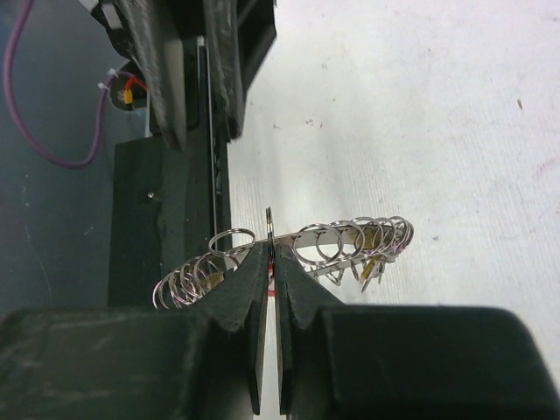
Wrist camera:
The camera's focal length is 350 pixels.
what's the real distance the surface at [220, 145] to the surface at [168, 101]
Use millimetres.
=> Looks like 347 mm.
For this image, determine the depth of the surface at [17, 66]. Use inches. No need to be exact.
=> 22 in from the camera.
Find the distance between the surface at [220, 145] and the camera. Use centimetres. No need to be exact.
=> Its depth is about 45 cm.
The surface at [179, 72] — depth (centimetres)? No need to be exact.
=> Looks like 13 cm.
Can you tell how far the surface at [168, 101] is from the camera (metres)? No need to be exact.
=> Maybe 0.11 m.
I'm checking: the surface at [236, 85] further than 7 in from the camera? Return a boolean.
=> false
